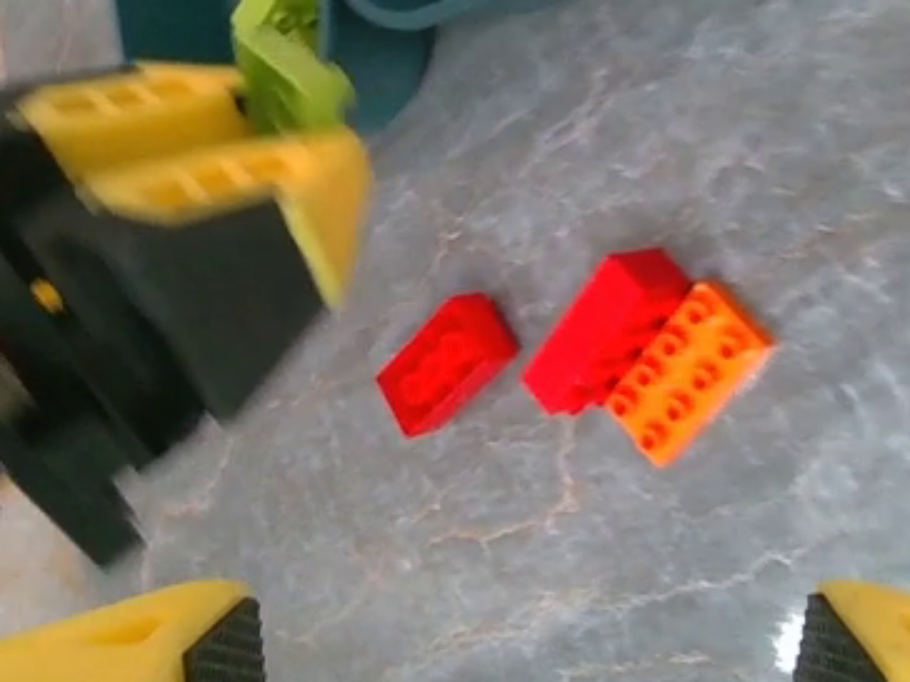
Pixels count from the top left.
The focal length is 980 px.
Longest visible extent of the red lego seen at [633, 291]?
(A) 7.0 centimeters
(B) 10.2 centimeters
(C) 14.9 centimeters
(A)
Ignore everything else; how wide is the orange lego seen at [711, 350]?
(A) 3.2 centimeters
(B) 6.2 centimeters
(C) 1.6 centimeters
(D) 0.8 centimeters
(A)
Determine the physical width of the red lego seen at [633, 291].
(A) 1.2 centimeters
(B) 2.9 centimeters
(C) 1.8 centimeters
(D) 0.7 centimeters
(B)
